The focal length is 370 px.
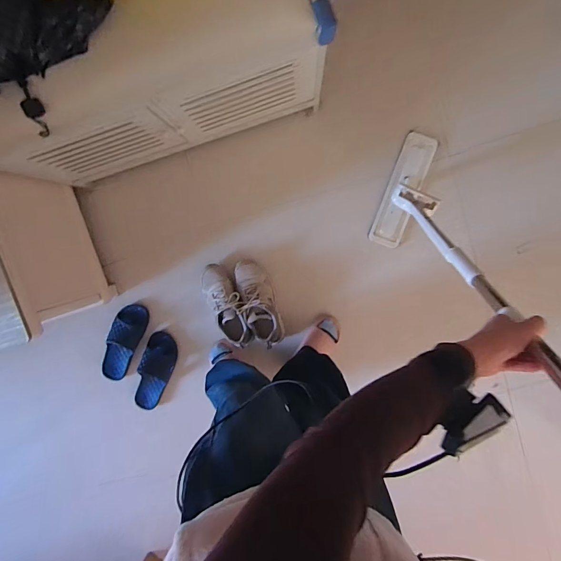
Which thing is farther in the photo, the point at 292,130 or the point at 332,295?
the point at 332,295

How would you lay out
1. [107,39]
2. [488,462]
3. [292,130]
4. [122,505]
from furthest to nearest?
[122,505], [488,462], [292,130], [107,39]

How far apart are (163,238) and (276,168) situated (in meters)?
0.455

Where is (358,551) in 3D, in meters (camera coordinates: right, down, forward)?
(0.074, 0.257, 0.349)

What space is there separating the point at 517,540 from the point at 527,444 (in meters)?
0.359

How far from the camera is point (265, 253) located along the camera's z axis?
1370mm

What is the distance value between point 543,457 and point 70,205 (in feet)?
5.602

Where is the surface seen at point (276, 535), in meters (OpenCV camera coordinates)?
(-0.002, 0.161, 0.233)

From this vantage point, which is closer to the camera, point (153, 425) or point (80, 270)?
point (80, 270)

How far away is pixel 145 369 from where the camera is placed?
1227 mm

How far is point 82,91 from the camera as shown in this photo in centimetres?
91.1

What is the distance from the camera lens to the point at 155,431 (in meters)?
2.015

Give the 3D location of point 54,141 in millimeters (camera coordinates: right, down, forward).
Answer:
(-580, -357, 943)

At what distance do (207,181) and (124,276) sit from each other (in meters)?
0.422

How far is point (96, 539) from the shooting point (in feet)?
5.976

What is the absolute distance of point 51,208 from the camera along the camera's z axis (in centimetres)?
100.4

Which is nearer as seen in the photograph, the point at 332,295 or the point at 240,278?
the point at 240,278

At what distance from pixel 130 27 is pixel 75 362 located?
4.946 feet

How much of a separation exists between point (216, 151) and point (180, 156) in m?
0.116

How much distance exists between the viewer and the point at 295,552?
233 millimetres

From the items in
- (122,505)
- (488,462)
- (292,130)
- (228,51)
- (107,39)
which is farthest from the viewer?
(122,505)

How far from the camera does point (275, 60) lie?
3.446 feet

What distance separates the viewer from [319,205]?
52.22 inches
